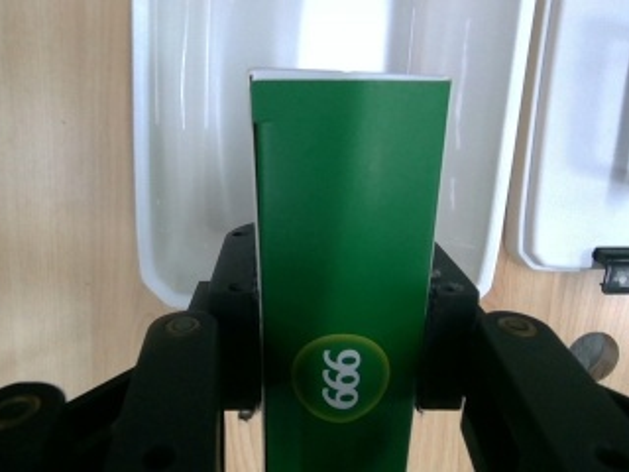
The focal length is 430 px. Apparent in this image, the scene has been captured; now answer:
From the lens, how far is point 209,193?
32.1 cm

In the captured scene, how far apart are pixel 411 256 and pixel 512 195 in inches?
11.99

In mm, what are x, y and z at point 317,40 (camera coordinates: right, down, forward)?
(2, -141, 307)

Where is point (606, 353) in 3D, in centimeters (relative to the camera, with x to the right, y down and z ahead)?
(25.8, 10.4, 39.2)

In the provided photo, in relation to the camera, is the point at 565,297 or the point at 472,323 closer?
the point at 472,323

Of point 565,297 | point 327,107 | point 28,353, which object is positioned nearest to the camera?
point 327,107

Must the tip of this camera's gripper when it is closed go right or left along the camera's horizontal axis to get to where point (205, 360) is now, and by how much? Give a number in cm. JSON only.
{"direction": "left", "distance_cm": 1.9}

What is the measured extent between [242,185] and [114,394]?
0.862 feet

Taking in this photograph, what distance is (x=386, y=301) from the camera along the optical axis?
7.5 centimetres

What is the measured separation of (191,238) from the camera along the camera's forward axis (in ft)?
1.072

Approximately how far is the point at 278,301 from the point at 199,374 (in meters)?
0.018

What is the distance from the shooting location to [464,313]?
81mm

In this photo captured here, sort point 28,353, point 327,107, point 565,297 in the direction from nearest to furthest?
point 327,107
point 28,353
point 565,297

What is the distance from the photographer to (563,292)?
0.374 metres

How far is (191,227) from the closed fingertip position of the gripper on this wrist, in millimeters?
233

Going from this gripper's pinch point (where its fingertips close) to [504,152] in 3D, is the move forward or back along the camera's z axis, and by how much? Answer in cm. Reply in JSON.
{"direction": "forward", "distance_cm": 9.8}

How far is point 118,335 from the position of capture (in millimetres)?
336

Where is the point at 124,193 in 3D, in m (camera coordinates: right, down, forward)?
(-0.143, -0.032, 0.315)

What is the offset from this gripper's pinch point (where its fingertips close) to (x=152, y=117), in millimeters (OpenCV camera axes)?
(-77, -61, 80)

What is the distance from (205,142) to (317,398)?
0.870ft

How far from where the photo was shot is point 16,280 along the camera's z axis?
1.042 ft

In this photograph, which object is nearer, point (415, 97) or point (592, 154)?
point (415, 97)

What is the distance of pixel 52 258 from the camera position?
0.317 meters

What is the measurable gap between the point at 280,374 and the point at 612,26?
1.156ft

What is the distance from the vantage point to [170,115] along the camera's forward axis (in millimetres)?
297

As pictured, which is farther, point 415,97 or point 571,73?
point 571,73

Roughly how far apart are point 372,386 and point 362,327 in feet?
0.041
